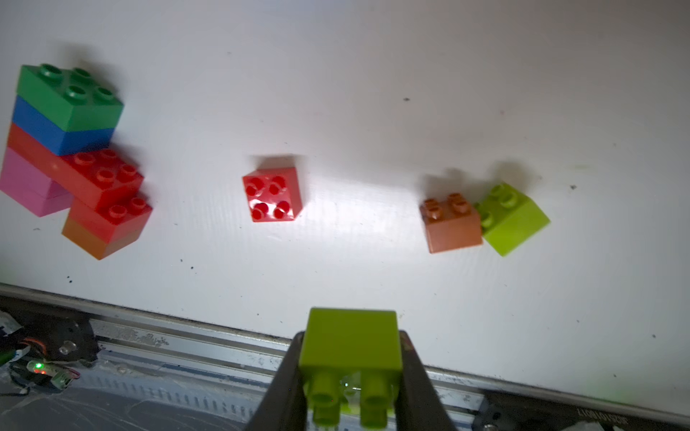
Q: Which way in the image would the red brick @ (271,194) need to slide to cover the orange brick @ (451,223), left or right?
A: right
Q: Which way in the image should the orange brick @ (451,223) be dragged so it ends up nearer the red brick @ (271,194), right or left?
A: left
